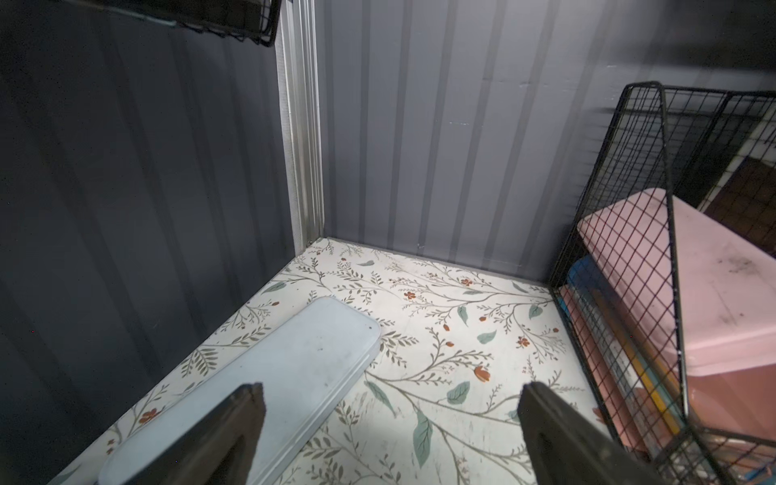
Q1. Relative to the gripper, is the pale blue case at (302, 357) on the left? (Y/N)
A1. Y

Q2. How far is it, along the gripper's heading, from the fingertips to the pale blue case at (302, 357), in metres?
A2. 0.111

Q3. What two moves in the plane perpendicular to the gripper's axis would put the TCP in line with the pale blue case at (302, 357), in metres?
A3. left by 0.076, then down by 0.109

